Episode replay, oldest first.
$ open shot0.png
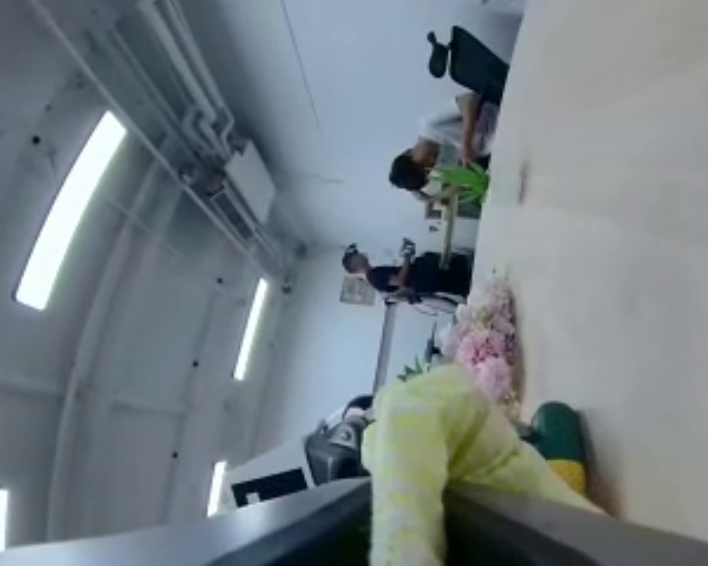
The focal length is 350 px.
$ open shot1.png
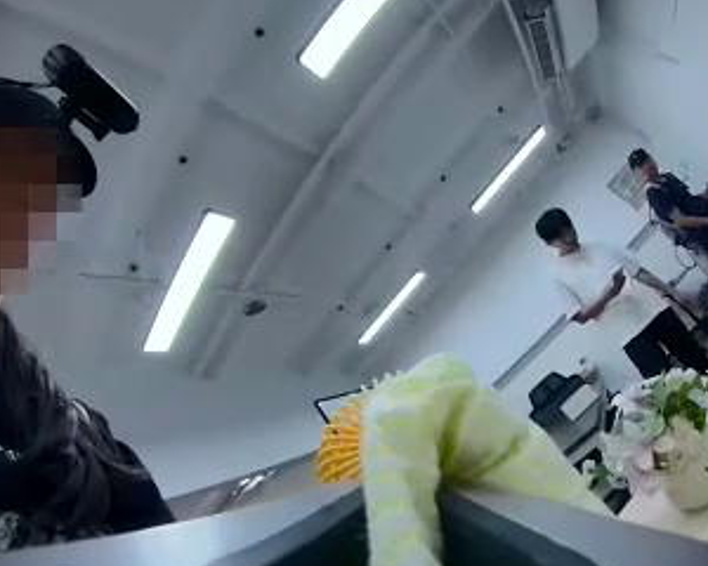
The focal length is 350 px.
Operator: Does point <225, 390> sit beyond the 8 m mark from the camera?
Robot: No
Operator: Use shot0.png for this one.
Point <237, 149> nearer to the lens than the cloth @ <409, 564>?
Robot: No
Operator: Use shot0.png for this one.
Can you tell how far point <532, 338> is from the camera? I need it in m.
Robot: 0.32
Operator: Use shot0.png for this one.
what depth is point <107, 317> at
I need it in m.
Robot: 3.00
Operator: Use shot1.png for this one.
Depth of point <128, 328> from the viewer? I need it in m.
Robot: 3.35
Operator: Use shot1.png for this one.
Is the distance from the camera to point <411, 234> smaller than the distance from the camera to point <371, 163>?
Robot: No
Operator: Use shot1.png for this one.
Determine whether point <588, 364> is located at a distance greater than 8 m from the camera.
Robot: No
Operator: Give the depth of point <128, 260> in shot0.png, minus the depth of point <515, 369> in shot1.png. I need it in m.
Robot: -1.31
